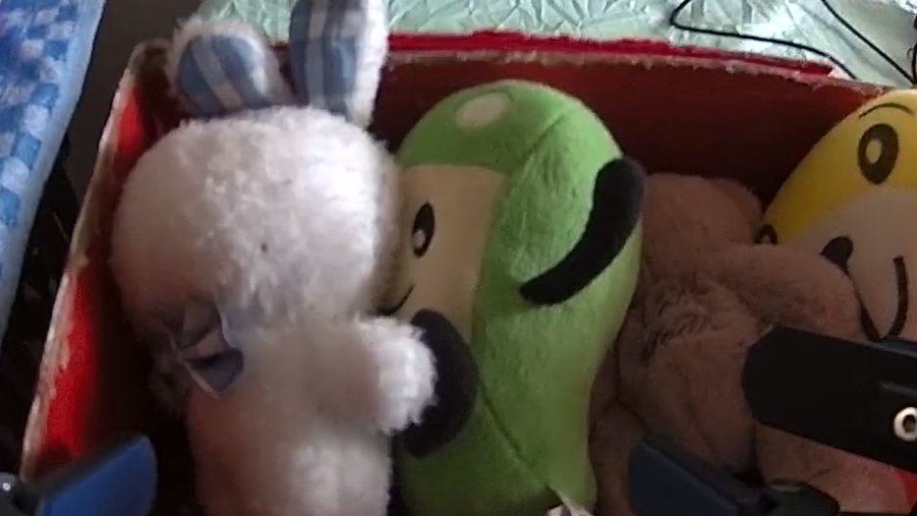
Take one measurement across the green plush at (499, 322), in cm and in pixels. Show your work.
Physical size ≈ 6.0 cm
Endpoints: (391, 313), (616, 332)
Apparent size = sqrt((616 - 391)^2 + (332 - 313)^2) = 226 px
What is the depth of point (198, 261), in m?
0.16
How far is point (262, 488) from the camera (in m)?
0.16
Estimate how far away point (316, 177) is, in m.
0.17
